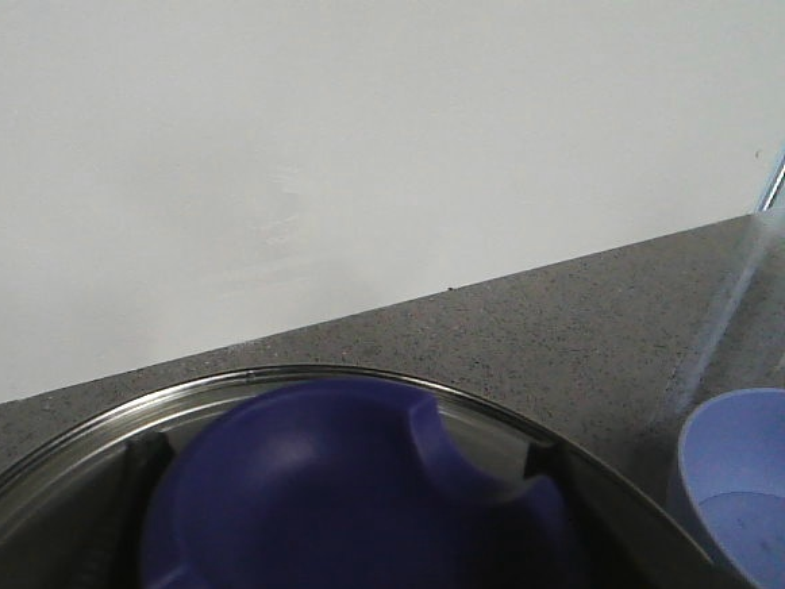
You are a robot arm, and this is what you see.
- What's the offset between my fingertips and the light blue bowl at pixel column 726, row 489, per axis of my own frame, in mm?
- Right: 190 mm, down: 137 mm, forward: 183 mm.
